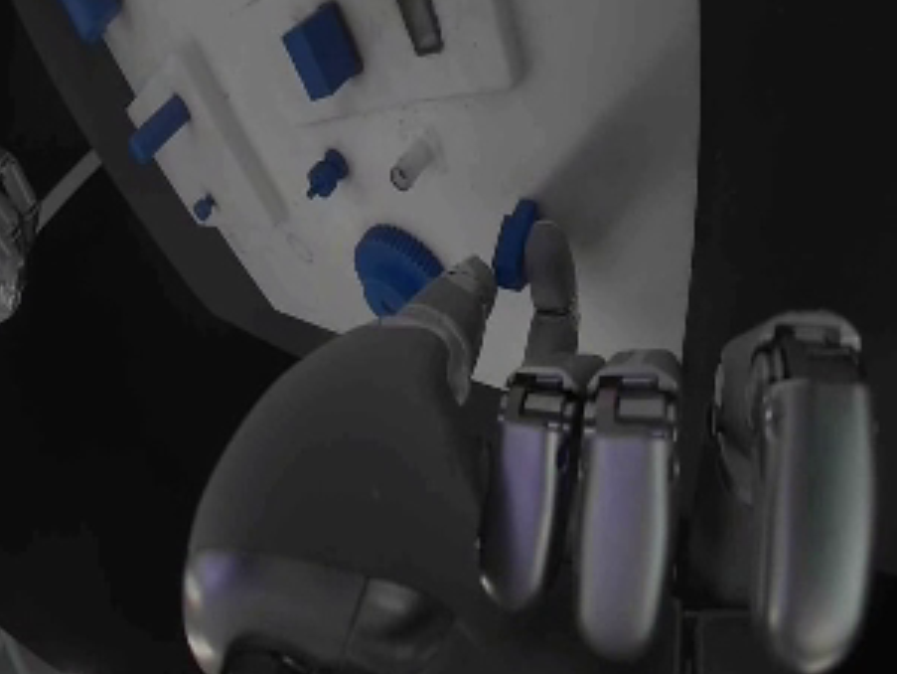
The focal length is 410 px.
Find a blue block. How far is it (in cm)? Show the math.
Position in the image: (326, 58)
Opposite edges: (308, 18), (338, 86)
Apparent size = sqrt((338 - 308)^2 + (86 - 18)^2) = 74 px
Actual size ≈ 2.1 cm
Depth = focal length * actual size / apparent size = 410 * 2.1 / 74 = 11.6 cm
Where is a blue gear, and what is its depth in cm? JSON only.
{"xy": [394, 266], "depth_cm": 20.5}
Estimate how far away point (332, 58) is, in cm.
12.2
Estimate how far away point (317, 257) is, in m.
0.279
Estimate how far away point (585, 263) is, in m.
0.154
